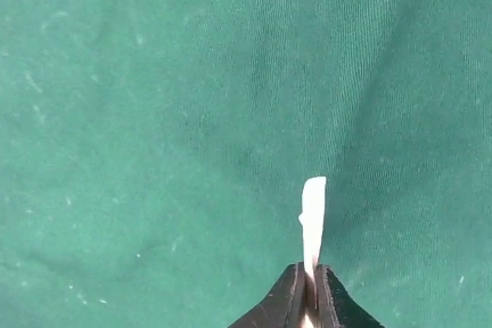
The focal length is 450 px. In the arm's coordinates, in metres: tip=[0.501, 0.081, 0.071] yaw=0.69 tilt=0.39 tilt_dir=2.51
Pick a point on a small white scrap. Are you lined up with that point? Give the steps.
Small white scrap: at (312, 196)
Where the gripper would land: (323, 200)
Error right in the image ~ -0.005 m
Error up in the image ~ 0.004 m
Image right, in the arm's axes = (cos(yaw), sin(yaw)) = (cos(0.69), sin(0.69)) = (0.771, 0.637)
Image up, in the arm's axes = (-sin(yaw), cos(yaw)) = (-0.637, 0.771)
Move = error right * image right + error up * image up = -0.005 * (0.771, 0.637) + 0.004 * (-0.637, 0.771) = (-0.006, 0.000) m
Goal = tip + move = (0.501, 0.081) + (-0.006, 0.000) = (0.495, 0.081) m
Length of the move = sqrt((-0.006)**2 + 0.000**2) = 0.006 m
Lined up (within 0.02 m)? 0.006 < 0.02, so yes
